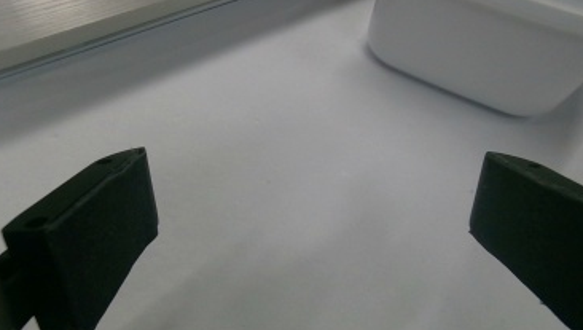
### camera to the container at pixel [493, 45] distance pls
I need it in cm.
18.0 cm.

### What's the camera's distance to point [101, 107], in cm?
17.1 cm.

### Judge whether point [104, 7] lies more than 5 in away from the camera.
Yes.

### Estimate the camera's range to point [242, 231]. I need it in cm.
13.9 cm.

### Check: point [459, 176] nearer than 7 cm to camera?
No.

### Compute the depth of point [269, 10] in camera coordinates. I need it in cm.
24.2 cm.

